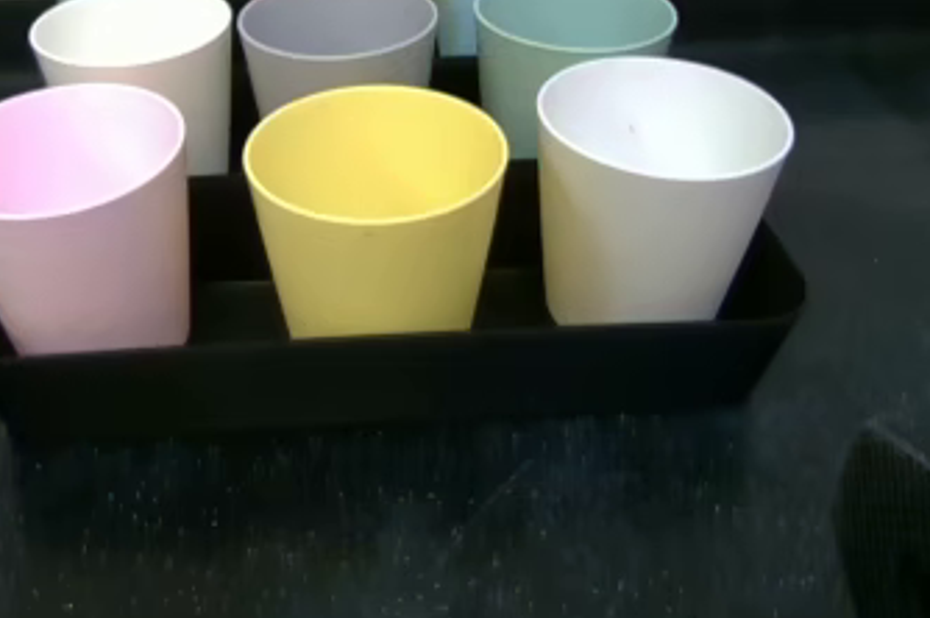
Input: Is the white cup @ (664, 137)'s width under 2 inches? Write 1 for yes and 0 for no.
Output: 0
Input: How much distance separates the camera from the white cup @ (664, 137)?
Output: 11.9 inches from the camera.
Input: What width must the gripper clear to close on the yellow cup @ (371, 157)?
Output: It's about 2.6 inches across.
